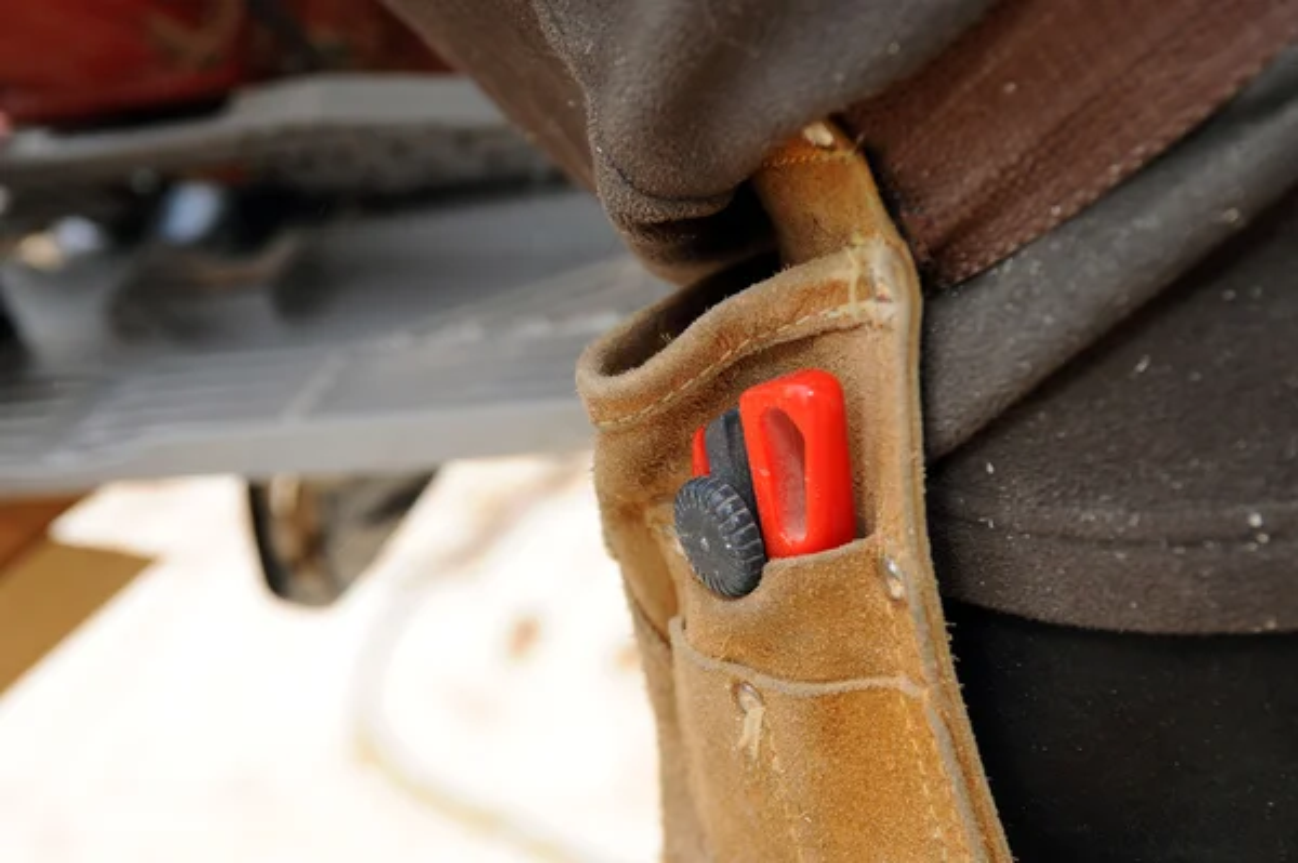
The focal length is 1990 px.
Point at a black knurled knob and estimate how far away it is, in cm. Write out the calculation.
Pixel: (719, 537)
Edges: (695, 479), (745, 593)
Size in the image = sqrt((745 - 695)^2 + (593 - 479)^2) = 124 px
Real size ≈ 2.5 cm
Depth = focal length * real size / size in the image = 1990 * 2.5 / 124 = 40.1 cm
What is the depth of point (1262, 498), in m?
0.352
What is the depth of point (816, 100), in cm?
36.1
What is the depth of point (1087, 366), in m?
0.364
